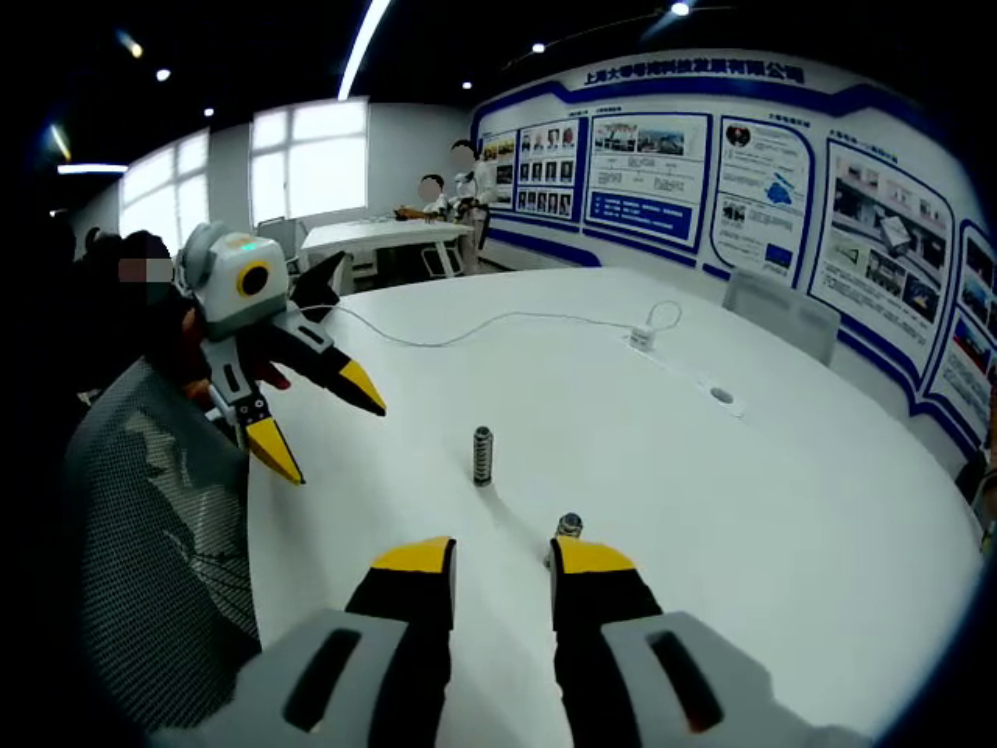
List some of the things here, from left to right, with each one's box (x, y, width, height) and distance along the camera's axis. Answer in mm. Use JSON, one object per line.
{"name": "grey chair", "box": [255, 218, 50, 58], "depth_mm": 2099}
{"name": "white table", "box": [301, 220, 173, 57], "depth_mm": 1860}
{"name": "grey chair", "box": [421, 242, 43, 37], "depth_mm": 2366}
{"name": "metal spring", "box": [474, 427, 20, 59], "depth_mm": 248}
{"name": "information poster", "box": [481, 131, 35, 79], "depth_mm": 3450}
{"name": "information poster", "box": [516, 118, 64, 100], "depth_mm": 2803}
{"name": "metal spring", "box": [555, 513, 28, 25], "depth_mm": 189}
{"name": "information poster", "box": [586, 114, 123, 135], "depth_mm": 1974}
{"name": "white power adapter", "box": [629, 324, 27, 28], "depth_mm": 511}

